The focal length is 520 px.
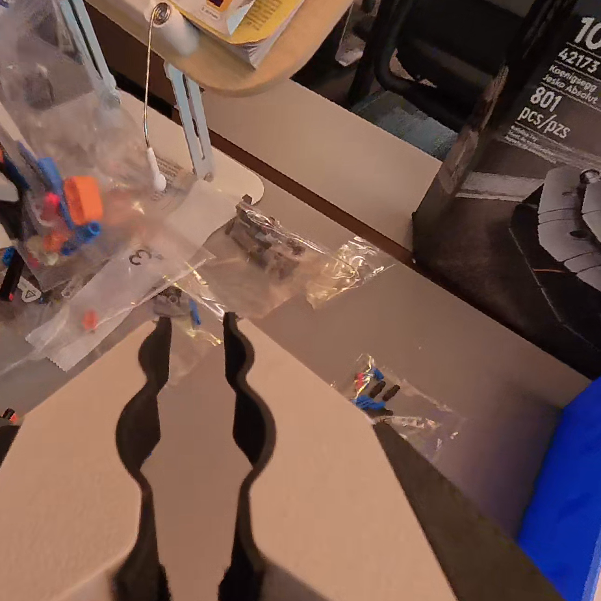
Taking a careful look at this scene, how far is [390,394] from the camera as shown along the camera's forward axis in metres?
0.397

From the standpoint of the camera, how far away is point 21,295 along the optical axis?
36.0cm

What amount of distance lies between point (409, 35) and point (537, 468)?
1196 millimetres

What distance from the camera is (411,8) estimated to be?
1327 mm

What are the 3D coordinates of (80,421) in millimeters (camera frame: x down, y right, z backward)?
(22, -39, -86)

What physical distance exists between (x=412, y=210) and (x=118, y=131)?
0.439 m

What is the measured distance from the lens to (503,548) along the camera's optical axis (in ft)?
0.247

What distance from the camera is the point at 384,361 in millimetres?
421

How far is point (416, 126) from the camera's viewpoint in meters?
2.169

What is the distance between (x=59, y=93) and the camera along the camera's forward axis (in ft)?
0.475

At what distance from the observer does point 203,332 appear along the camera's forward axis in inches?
15.29

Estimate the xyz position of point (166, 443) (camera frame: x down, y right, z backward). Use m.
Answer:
(0.094, -0.088, -0.322)

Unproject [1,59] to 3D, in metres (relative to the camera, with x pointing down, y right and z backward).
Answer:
(-0.065, -0.082, -0.141)

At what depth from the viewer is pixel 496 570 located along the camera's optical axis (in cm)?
7.2
